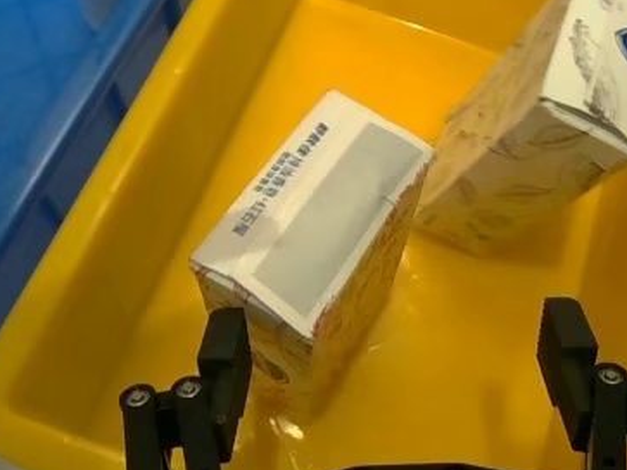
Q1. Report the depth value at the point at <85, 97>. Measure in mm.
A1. About 220 mm.

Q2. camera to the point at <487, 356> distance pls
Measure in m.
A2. It's 0.261 m away.

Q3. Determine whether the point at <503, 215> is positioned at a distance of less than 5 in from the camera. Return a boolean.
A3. False

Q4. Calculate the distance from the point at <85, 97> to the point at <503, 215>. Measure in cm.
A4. They're about 14.4 cm apart.

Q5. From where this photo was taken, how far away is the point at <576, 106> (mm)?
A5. Depth: 180 mm.

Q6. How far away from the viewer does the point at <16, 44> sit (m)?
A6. Its depth is about 0.315 m.

